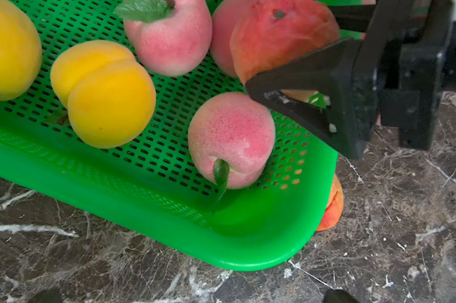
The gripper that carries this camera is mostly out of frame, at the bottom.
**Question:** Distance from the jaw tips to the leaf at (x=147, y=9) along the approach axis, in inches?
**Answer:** 6.9in

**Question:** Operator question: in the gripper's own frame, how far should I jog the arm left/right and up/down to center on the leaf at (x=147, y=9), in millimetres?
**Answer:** 35mm left, 83mm up

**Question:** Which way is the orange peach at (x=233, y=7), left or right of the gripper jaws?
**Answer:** right

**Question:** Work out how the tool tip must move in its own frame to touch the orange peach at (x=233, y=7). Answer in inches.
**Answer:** 1.4in right, 3.3in up, 8.0in forward

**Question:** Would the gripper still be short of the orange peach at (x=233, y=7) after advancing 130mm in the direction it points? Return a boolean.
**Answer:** true

